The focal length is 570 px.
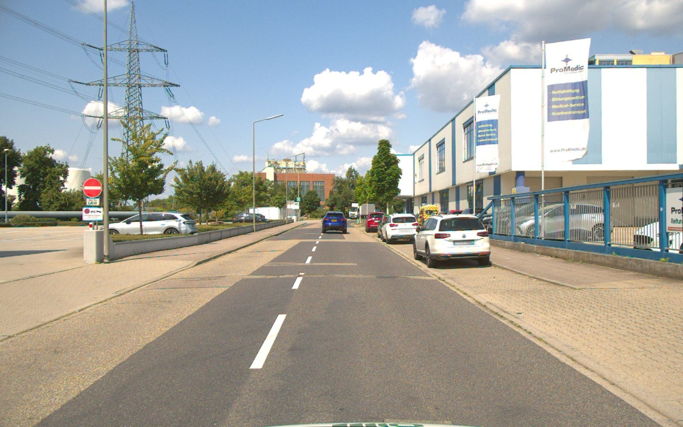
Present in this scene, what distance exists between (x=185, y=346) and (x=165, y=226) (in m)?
23.6

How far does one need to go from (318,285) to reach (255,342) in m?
5.35

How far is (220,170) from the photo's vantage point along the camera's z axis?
38825mm

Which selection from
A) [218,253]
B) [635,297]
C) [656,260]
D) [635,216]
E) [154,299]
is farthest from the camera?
[218,253]

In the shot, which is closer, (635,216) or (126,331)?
(126,331)

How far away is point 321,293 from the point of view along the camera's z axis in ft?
36.1

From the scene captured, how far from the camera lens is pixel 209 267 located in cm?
1677

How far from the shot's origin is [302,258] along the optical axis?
19.1 m

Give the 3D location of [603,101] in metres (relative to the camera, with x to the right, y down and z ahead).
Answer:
(17.00, -6.85, 38.15)

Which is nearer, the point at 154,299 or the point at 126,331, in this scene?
the point at 126,331

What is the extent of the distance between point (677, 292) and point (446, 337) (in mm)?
4785

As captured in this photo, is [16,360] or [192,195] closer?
[16,360]

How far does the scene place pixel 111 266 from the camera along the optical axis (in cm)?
1668

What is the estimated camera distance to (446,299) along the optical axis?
34.1ft

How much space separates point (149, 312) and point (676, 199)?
10416 mm

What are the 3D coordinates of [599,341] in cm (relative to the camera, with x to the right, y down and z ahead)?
(309, 153, 704)

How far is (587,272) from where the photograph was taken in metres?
13.1

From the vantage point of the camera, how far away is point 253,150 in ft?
150

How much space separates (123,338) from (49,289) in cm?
611

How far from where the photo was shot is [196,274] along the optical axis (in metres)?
14.7

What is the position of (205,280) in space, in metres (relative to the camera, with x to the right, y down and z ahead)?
(-3.28, 1.56, 13.34)

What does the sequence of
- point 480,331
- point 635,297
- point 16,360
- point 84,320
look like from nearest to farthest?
point 16,360, point 480,331, point 84,320, point 635,297

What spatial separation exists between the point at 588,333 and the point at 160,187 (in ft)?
71.3
